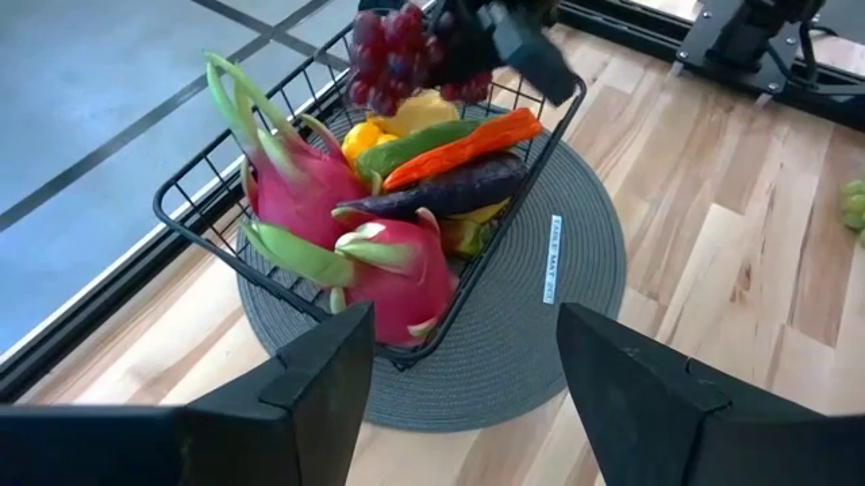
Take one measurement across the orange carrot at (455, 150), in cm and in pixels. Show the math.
Actual size ≈ 13.4 cm
Opposite edges: (385, 179), (535, 119)
Size in pixels = sqrt((535 - 385)^2 + (179 - 119)^2) = 162 px
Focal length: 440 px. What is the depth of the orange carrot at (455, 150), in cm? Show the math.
Depth = focal length * actual size / size in pixels = 440 * 13.4 / 162 = 36.4 cm
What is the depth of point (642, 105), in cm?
51.7
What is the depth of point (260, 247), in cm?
22.0
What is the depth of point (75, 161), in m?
1.565
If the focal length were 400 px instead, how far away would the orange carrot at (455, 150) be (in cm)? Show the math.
Depth = focal length * actual size / size in pixels = 400 * 13.4 / 162 = 33.1 cm
